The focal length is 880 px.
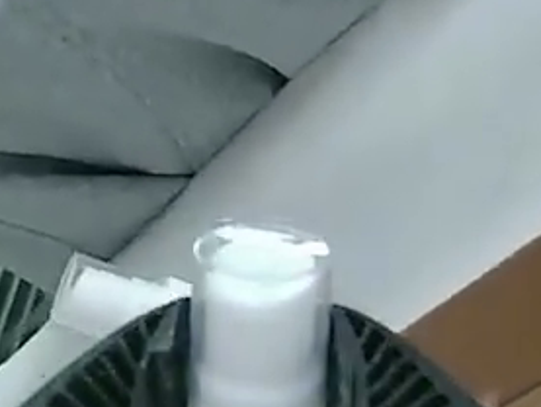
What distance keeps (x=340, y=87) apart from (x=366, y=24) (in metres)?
0.047

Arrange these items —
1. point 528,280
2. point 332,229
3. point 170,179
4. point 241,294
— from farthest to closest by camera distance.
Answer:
point 170,179 > point 332,229 > point 528,280 > point 241,294

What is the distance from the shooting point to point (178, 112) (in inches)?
21.28

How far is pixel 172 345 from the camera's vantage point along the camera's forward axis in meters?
0.125

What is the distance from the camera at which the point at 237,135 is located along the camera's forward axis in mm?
584

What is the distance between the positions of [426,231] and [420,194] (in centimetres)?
2.5

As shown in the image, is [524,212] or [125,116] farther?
[125,116]

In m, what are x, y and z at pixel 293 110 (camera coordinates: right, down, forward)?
(0.014, -0.057, 0.541)

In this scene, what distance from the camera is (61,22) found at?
47.0 centimetres

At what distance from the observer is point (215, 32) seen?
49.7 cm

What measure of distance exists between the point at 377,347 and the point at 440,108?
0.310 meters

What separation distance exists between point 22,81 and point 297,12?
6.28 inches

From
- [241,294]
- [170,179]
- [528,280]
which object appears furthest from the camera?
[170,179]

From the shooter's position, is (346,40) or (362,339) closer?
(362,339)

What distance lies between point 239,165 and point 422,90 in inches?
5.98

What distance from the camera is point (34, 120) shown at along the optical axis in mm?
519

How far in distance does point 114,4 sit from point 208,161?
0.151 m

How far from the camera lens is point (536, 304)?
272 millimetres

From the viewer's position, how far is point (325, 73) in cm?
53.6

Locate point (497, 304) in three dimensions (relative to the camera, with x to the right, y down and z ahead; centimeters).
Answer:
(7.0, 3.1, 27.2)

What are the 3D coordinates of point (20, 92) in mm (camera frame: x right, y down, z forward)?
(-141, -62, 500)

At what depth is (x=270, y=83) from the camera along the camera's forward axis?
55.7cm

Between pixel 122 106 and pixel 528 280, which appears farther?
pixel 122 106
